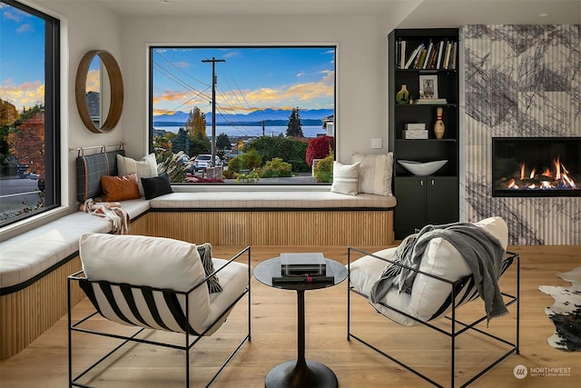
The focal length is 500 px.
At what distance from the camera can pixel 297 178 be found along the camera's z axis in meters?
6.29

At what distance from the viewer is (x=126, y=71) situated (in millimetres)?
5973

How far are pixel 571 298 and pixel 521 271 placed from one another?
2.51ft

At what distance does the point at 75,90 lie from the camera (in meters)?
4.66

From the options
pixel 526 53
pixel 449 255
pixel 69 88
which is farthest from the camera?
pixel 526 53

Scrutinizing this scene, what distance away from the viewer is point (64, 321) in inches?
130

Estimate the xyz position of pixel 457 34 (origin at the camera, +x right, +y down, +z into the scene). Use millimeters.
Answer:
(1844, -1769, 5516)

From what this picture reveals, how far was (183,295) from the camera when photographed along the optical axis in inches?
87.7

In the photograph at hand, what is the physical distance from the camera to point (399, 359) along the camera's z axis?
9.04ft

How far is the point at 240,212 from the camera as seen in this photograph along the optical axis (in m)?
5.42

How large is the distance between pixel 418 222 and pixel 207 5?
11.0 feet

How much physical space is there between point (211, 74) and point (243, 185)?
1436 millimetres

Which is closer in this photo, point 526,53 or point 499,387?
point 499,387

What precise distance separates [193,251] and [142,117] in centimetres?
423

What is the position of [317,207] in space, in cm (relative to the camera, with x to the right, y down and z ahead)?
(29, 15, 539)

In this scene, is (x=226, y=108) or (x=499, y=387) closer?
(x=499, y=387)

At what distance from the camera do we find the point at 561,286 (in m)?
3.99

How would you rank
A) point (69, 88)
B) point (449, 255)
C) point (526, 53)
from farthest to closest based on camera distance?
point (526, 53) → point (69, 88) → point (449, 255)

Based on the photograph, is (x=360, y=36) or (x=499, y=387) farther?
(x=360, y=36)

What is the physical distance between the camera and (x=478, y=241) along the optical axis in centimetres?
242

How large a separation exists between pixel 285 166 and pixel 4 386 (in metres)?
4.26

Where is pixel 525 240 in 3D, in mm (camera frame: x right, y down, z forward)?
(2561, 505, 5438)

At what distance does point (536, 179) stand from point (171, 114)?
4375mm
